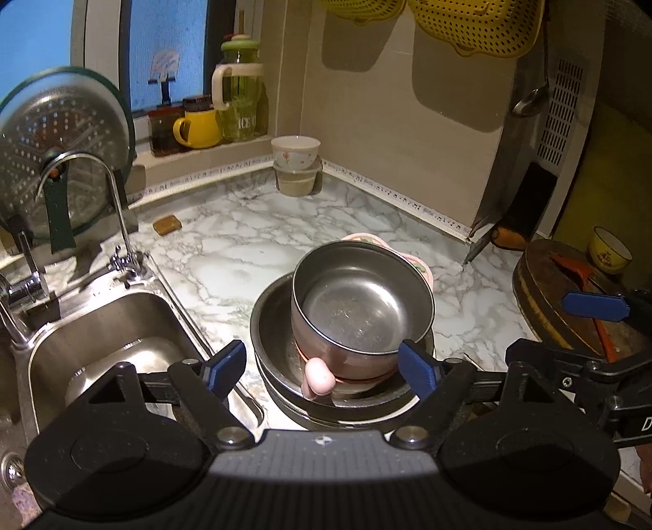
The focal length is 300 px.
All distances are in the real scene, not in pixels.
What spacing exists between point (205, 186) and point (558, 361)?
66.8cm

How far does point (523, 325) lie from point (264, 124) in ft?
2.328

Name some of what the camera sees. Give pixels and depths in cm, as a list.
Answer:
- white bowl [295,152]: 61.3 cm
- sink [101,338]: 43.0 cm
- steel bowl [360,301]: 29.5 cm
- marble worktop [245,240]: 54.2 cm
- wide steel basin [268,326]: 31.3 cm

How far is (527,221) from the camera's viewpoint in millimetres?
597

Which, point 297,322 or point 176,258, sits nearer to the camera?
point 297,322

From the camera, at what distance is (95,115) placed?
36.5 centimetres

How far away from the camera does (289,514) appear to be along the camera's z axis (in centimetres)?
3.8

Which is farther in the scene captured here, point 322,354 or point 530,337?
point 530,337

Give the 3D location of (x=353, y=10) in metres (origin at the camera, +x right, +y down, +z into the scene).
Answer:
(0.061, -0.491, 0.418)

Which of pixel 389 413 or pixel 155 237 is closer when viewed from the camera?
pixel 389 413

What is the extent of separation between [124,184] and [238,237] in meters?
0.248

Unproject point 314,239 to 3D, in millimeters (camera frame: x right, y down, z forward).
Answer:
(-13, -59, 567)

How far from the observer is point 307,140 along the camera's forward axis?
2.200 ft

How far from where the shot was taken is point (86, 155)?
0.991ft

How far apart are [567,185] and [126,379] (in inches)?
31.04

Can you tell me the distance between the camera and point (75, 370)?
0.401 meters

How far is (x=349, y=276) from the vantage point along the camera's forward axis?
30.6 cm

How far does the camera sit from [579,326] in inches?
13.52
